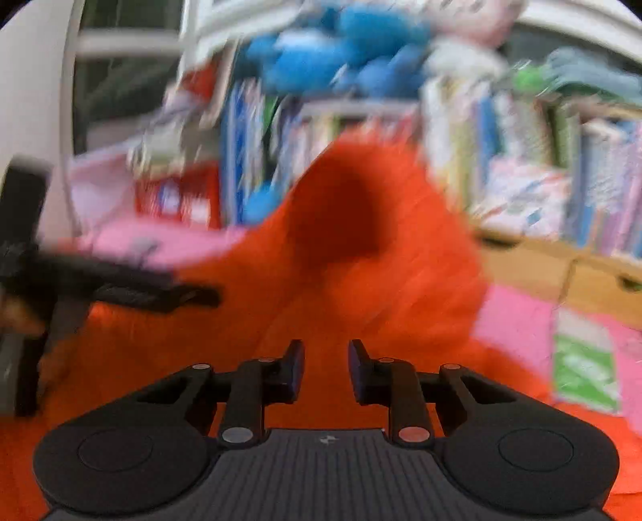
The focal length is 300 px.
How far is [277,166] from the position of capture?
1.655ft

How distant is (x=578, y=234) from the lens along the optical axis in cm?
31.0

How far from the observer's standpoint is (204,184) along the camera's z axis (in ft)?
1.801

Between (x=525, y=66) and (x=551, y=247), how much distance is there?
0.310m

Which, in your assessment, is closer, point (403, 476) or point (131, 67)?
point (403, 476)

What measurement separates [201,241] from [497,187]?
0.494 metres

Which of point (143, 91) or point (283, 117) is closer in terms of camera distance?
point (283, 117)

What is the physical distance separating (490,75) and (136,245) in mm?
668

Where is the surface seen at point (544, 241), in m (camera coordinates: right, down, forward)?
(0.288, -0.045, 0.322)

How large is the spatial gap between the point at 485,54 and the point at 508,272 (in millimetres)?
364

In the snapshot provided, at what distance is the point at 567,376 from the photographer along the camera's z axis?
21.3cm

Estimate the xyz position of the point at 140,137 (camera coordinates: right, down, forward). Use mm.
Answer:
(-524, -388, 663)

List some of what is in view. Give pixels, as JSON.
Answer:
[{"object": "green-white packet", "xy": [581, 360]}, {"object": "garment", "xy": [381, 273]}]

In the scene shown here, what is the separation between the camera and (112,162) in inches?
23.80

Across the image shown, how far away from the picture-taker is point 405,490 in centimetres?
4.0

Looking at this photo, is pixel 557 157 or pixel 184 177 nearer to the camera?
pixel 557 157

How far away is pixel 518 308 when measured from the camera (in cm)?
32.8

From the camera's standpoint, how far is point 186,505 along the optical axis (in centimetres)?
3.4
